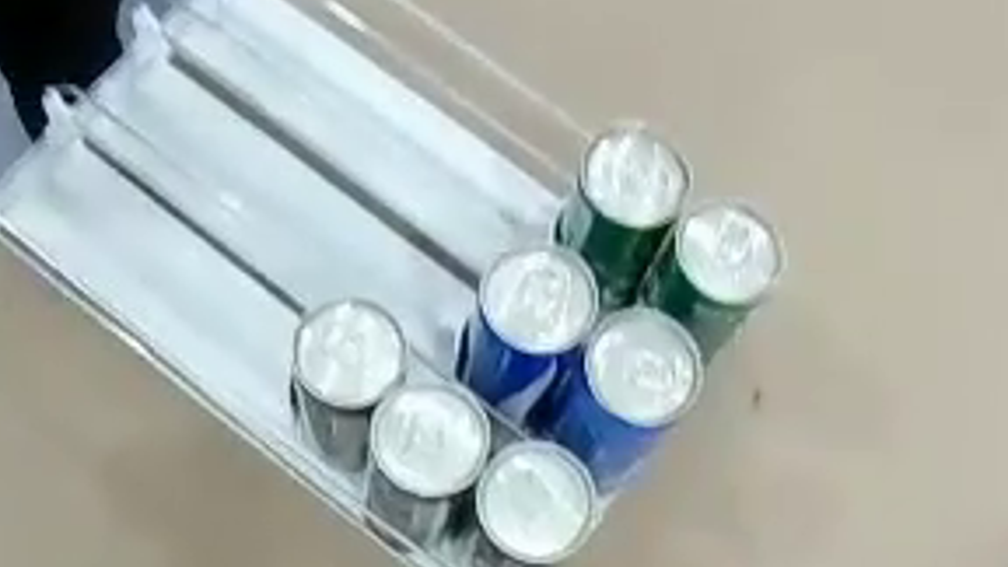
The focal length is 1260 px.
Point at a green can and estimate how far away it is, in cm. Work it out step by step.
Pixel: (631, 180)
Edges: (576, 191), (666, 237)
Apparent size = sqrt((666 - 576)**2 + (237 - 191)**2) = 101 px
Actual size ~ 4.6 cm
Distance = focal length * actual size / apparent size = 1260 * 4.6 / 101 = 57.4 cm
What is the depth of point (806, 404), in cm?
68.9
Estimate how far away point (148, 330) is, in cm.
66.3
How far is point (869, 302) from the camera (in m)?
0.707
